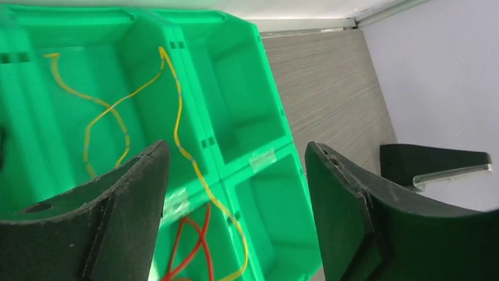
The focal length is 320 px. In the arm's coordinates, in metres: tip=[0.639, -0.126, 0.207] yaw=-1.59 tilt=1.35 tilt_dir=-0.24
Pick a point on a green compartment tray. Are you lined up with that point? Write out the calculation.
Green compartment tray: at (240, 112)
Going straight down, the gripper lands at: (92, 185)
Error right in the picture ≈ 0.154 m
Error up in the picture ≈ 0.103 m
Picture right, in the arm's axes = (cos(yaw), sin(yaw)) = (cos(-1.59), sin(-1.59)) = (-0.019, -1.000)
Picture up, in the arm's axes = (-sin(yaw), cos(yaw)) = (1.000, -0.019)
Move = error right × picture right + error up × picture up = 0.154 × (-0.019, -1.000) + 0.103 × (1.000, -0.019) = (0.100, -0.156) m
Goal = tip + move = (0.639, -0.126) + (0.100, -0.156) = (0.739, -0.282) m
Distance to move = √(0.100² + (-0.156)²) = 0.185 m
Lined up (within 0.02 m)? 0.185 ≥ 0.02, so no
